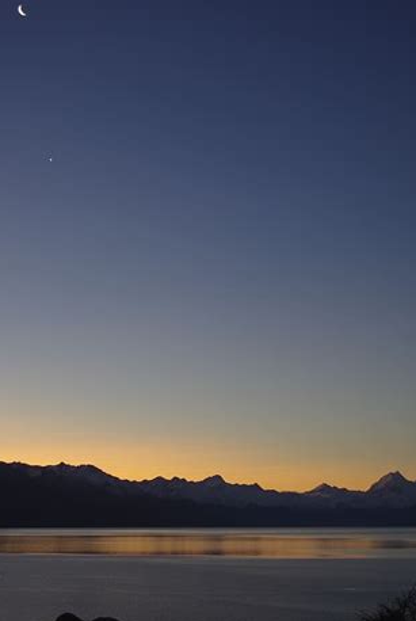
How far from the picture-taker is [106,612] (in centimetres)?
5293

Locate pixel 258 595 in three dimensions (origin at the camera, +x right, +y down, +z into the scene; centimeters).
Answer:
(333, 1903, 6240)

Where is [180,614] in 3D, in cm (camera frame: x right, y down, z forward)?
(-149, 1660, 5117)

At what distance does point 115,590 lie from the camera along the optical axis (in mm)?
67780

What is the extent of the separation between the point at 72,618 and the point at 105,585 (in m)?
47.6

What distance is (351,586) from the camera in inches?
2753

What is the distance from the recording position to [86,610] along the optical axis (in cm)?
5348

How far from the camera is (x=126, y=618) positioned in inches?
1925

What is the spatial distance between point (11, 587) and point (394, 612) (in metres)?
52.5

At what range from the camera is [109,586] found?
2832 inches

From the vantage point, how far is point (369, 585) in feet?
232

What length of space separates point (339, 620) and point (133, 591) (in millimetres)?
24267

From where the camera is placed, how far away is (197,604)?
57.3 meters

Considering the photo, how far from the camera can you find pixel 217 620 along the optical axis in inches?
1902

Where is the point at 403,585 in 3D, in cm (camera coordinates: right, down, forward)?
(1467, 2066, 6993)

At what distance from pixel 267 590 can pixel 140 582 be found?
1407 centimetres

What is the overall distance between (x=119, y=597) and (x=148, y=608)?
25.3 ft
